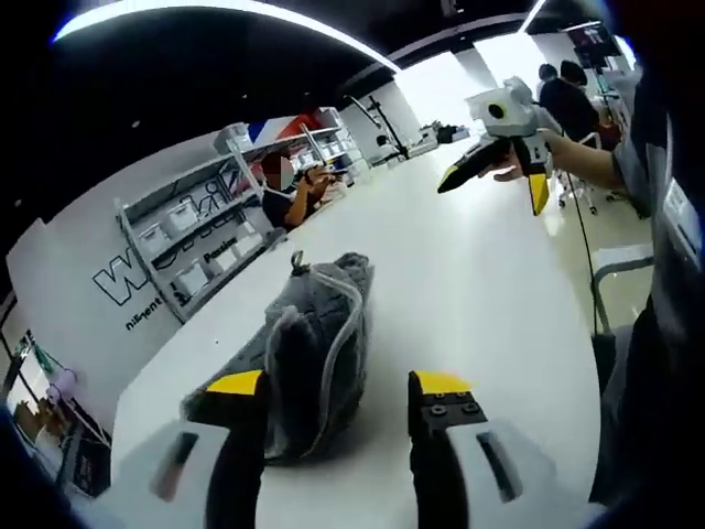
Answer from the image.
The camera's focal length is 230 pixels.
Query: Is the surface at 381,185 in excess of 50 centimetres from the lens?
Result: Yes.
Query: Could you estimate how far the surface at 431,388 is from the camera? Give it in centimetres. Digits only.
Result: 8.6
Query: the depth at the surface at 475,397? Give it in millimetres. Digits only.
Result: 125
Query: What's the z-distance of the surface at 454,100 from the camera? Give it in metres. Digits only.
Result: 4.312
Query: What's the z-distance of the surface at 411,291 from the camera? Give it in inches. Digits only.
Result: 10.8
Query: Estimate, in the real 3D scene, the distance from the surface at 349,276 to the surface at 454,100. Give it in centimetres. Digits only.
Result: 644.4
